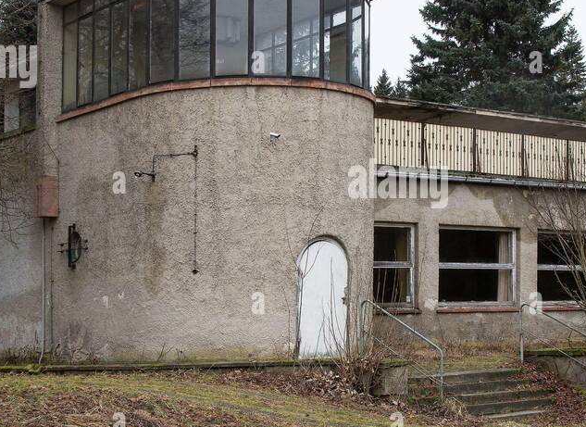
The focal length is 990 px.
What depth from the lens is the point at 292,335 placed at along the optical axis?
56.8 feet

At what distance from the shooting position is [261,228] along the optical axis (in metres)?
17.3

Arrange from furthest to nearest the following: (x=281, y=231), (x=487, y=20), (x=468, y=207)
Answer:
(x=487, y=20), (x=468, y=207), (x=281, y=231)

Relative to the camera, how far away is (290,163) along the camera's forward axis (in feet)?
57.1

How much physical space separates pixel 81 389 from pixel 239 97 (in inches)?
269

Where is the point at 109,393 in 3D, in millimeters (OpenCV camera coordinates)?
(-2192, 2166, 12241)

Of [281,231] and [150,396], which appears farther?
[281,231]

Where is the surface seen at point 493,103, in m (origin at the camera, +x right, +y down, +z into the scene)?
(8.57, -4.72, 41.90)

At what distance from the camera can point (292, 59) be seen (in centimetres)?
1770

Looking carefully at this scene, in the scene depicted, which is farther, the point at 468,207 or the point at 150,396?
the point at 468,207

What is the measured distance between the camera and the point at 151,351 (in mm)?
18021

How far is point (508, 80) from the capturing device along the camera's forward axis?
139ft

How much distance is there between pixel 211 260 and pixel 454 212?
19.2ft

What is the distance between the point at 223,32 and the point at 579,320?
1047cm

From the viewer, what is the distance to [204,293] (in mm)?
17445

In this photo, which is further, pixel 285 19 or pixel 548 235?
pixel 548 235

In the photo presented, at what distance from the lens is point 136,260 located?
61.1 feet

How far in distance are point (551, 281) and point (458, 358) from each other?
476 centimetres

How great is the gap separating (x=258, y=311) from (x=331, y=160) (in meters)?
2.96

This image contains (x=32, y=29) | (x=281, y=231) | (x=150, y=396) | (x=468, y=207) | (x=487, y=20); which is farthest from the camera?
(x=487, y=20)

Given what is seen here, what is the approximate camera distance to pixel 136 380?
15.4 meters

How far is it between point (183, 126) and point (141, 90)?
1.44 m

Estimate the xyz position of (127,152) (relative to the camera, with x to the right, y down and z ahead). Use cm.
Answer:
(-311, -115, 1923)
